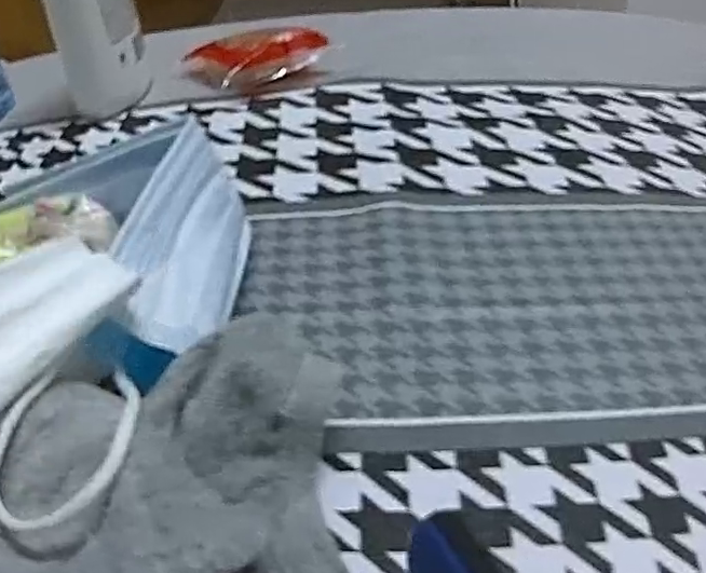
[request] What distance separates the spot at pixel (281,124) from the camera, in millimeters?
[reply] 326 mm.
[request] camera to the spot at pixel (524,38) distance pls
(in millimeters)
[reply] 420 mm.
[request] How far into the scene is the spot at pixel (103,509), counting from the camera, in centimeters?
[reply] 12.0 cm.
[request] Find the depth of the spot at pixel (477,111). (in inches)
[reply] 12.9 in.
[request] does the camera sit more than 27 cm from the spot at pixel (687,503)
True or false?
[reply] False.
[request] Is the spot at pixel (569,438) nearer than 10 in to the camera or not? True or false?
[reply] True.
